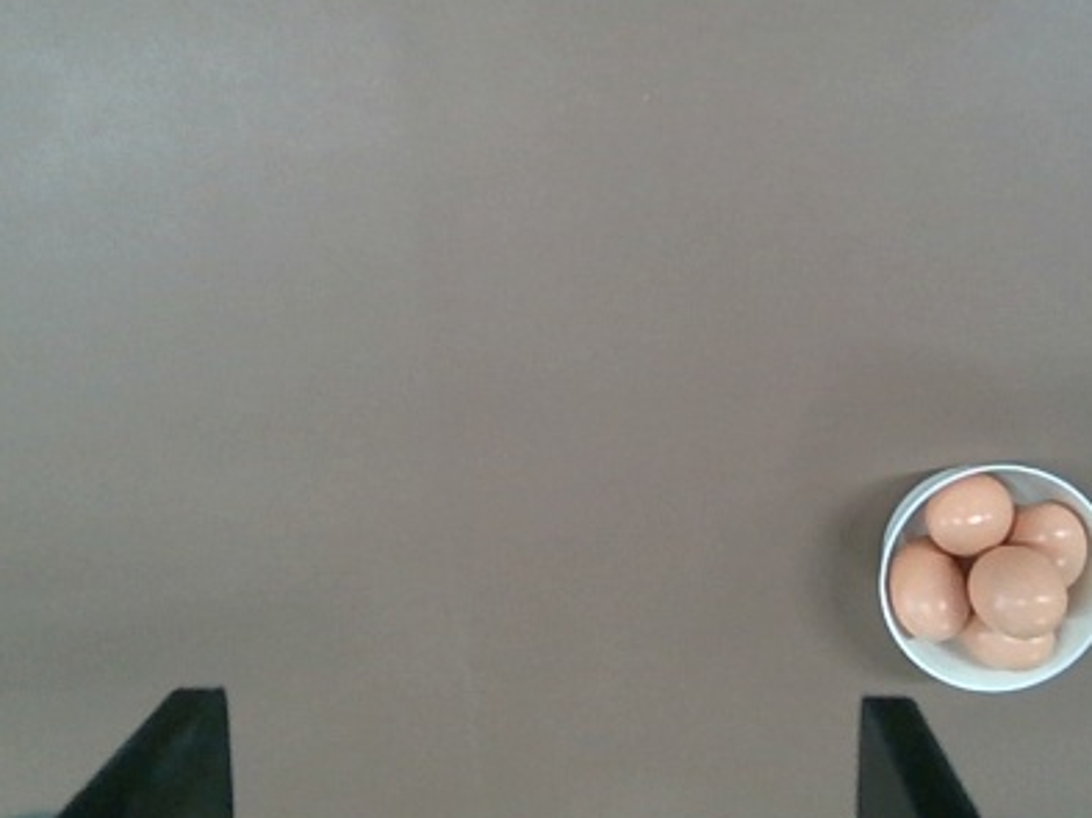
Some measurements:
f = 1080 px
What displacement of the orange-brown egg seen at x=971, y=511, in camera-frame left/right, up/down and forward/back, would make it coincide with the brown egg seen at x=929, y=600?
1.9 centimeters to the left, 4.4 centimeters down, 0.3 centimeters forward

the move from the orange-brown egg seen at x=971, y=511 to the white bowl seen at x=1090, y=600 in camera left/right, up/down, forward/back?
6.6 centimeters to the right, 4.8 centimeters down, 1.5 centimeters forward

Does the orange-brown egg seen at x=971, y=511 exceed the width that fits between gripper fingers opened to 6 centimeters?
no

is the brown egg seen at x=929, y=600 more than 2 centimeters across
yes

